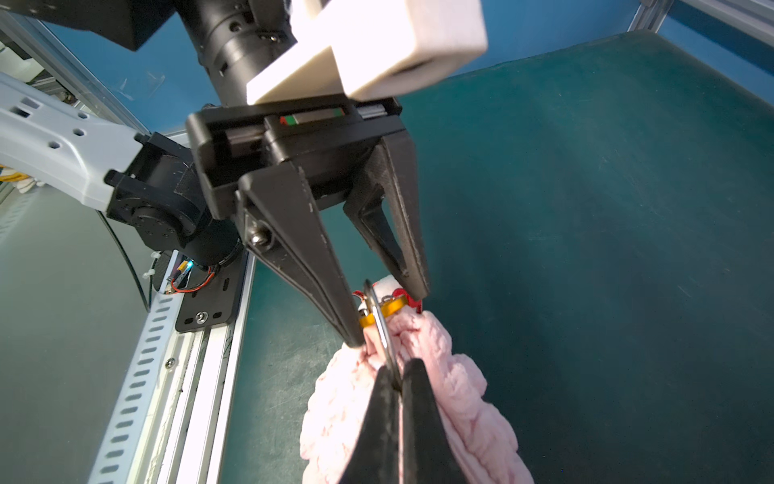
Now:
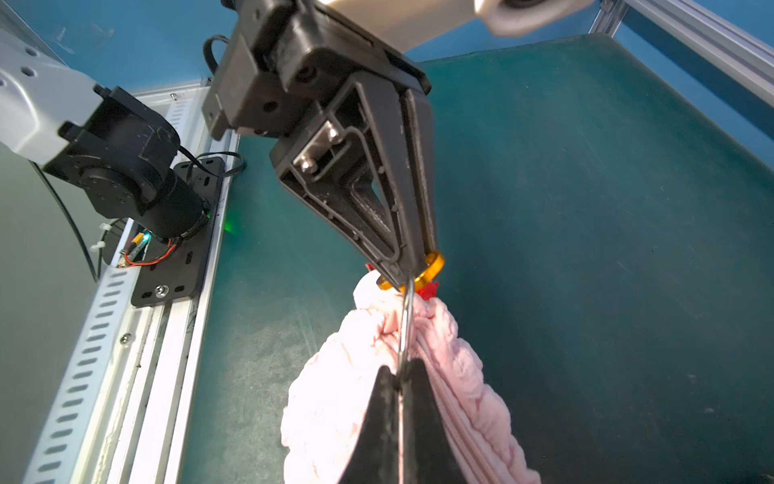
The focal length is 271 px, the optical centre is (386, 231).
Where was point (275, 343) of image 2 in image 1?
[304, 372]
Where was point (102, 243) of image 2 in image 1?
[152, 271]
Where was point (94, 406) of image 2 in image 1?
[142, 429]
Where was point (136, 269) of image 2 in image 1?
[180, 295]
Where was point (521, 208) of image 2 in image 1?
[559, 227]
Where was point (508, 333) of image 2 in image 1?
[549, 368]
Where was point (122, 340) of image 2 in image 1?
[167, 365]
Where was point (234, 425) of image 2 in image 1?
[265, 456]
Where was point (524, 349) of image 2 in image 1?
[569, 387]
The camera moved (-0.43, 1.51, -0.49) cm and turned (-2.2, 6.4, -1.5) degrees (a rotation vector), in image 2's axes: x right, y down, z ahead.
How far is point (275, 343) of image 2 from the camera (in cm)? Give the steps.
Match in image 1: (304, 372)
Lens distortion: small, but non-square pixels can throw off triangulation
Depth by eye ≈ 27.8 cm
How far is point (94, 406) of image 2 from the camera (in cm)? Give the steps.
Match in image 1: (142, 429)
Lens distortion: small, but non-square pixels can throw off triangulation
Depth by eye ≈ 25.7 cm
